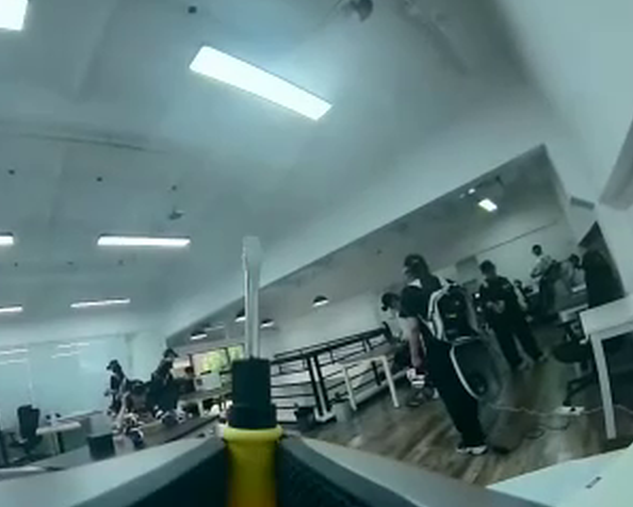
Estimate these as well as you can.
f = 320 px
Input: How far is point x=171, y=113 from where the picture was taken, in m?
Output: Depth: 2.704 metres.
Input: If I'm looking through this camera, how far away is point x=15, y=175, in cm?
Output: Maybe 252.6 centimetres.
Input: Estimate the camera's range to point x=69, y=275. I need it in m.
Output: 4.616 metres or so.
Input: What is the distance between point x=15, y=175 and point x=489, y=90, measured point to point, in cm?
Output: 490.3 centimetres or so.
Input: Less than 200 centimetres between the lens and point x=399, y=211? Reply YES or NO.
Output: NO
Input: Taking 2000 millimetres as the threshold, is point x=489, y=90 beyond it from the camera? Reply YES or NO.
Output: YES
